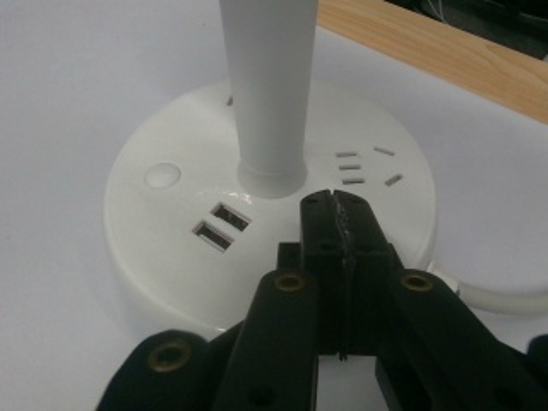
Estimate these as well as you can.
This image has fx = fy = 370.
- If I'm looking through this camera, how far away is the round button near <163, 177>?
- Maybe 13.1 centimeters.
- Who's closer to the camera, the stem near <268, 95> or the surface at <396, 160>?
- The stem near <268, 95> is closer to the camera.
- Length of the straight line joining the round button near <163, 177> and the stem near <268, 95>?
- 6.6 centimeters or so.
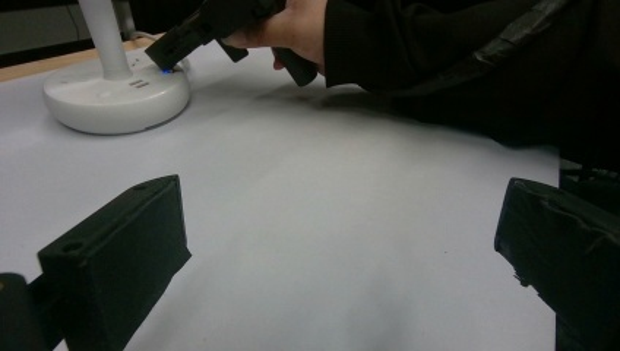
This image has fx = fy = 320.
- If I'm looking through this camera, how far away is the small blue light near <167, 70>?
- Maybe 30.0 centimeters.
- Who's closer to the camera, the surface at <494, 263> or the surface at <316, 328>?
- The surface at <316, 328> is closer to the camera.
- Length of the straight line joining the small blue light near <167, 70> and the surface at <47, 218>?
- 16.7 centimeters or so.
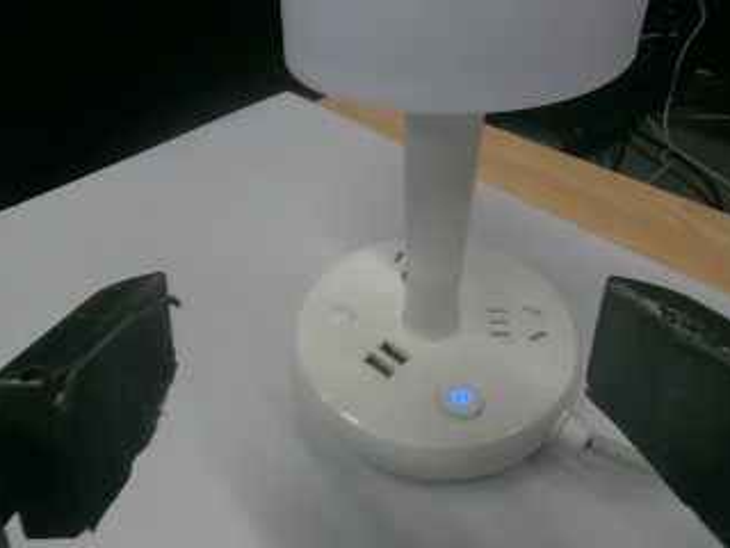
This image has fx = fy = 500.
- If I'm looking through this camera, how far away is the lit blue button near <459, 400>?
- Maybe 18.0 centimeters.
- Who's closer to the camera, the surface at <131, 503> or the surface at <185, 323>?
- The surface at <131, 503> is closer to the camera.
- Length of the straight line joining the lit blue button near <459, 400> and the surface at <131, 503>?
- 13.3 centimeters or so.
